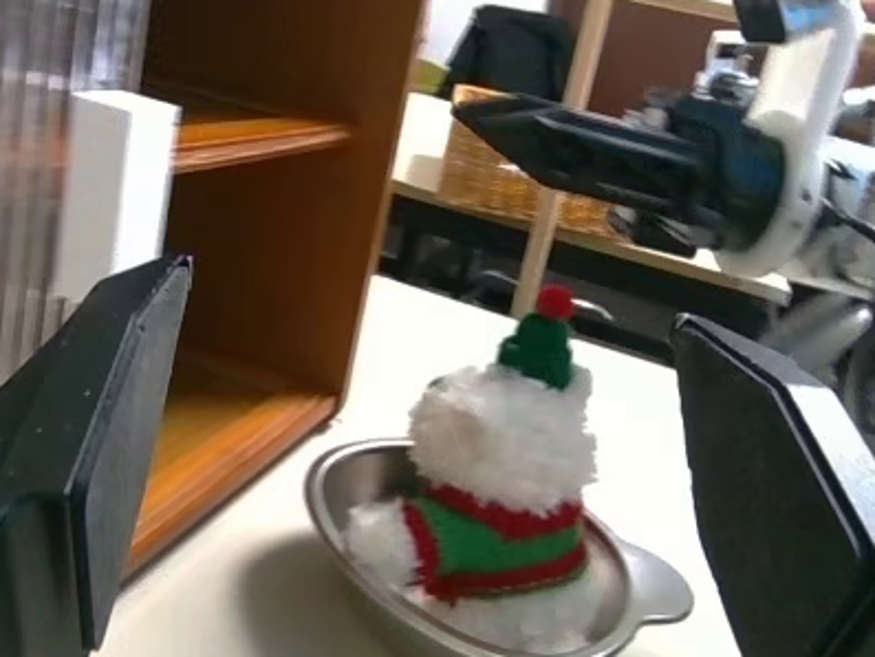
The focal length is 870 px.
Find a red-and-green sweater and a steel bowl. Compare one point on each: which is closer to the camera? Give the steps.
Red-and-green sweater: pixel (483, 550), depth: about 33.2 cm
Steel bowl: pixel (366, 472), depth: about 39.2 cm
Depths: 33.2 < 39.2
Answer: red-and-green sweater
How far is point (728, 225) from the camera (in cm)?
31.1
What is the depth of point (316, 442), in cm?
47.4
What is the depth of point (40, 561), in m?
0.070
